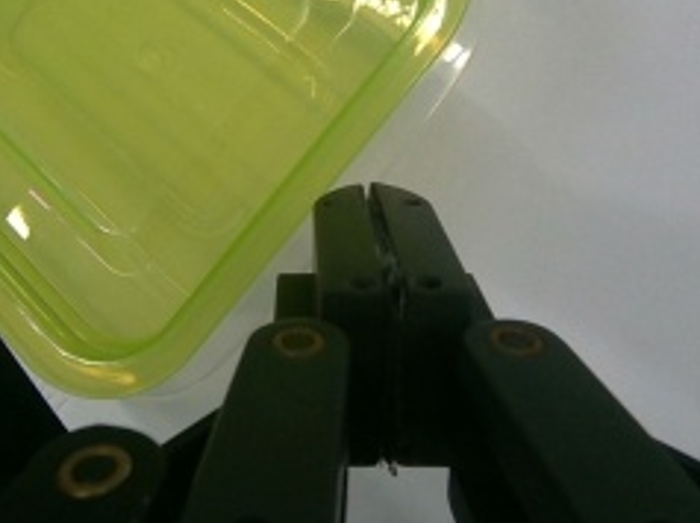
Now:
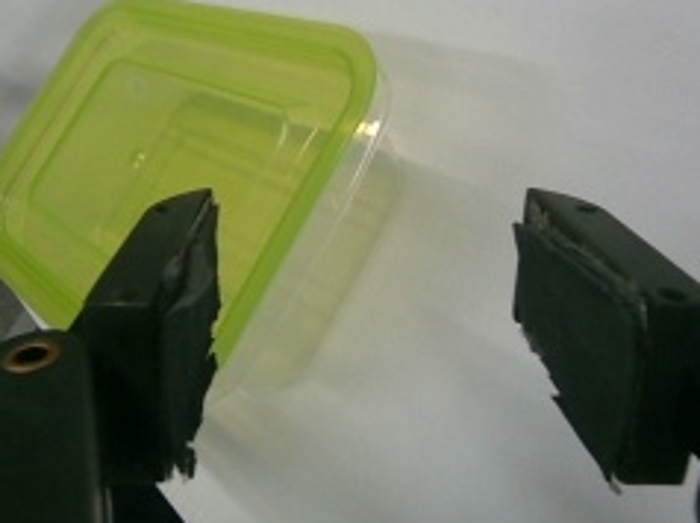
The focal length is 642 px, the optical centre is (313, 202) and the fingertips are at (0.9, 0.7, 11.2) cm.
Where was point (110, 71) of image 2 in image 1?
out of view
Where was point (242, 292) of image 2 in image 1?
[235, 247]
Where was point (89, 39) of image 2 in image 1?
out of view
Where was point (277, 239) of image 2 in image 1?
[298, 180]
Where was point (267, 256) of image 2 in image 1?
[279, 201]
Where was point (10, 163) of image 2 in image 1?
out of view
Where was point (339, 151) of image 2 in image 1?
[410, 78]
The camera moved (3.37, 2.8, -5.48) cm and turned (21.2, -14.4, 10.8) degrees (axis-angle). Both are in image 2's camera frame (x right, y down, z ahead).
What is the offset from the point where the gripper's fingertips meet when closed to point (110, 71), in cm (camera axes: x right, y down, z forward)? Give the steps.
Same point in image 1: out of view, so can't triangulate
Depth ≈ 24.3 cm
Right of the camera = (x - centre x) × depth / focal length = (110 - 313) × 24.3 / 642 = -7.7 cm
Down from the camera = (y - centre y) × depth / focal length = (71 - 202) × 24.3 / 642 = -5.0 cm
Offset = (right, down, depth) - fingertips = (-7.7, -5.0, 24.3) - (0.9, 0.7, 11.2) = (-8.6, -5.7, 13.1) cm
Between the fingers? no
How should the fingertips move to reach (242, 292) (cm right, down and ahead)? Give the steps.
Same point in image 1: (235, 247)
Lens distortion: small
Corrected for the turn = (235, 247) rotated by (-21.2, 14.4, -10.8) degrees = (434, 504)
Shift in y = 504 - 292 = 212 px
Pixels from centre = 504 - 202 = 302 px
Depth = (focal length × move down - pixels from centre × move ahead) / shift = (642 × 2.8 - 302 × (-5.48)) / 212 = (1797.6 - (-1654.96)) / 212 = 3452.56 / 212 = 16.3 cm
Right of the camera = (x - centre x) × depth / focal length = (242 - 313) × 16.3 / 642 = -1.8 cm
Down from the camera = (y - centre y) × depth / focal length = (292 - 202) × 16.3 / 642 = 2.3 cm
Offset = (right, down, depth) - fingertips = (-1.8, 2.3, 16.3) - (0.9, 0.7, 11.2) = (-2.7, 1.6, 5.1) cm
Between the fingers? no
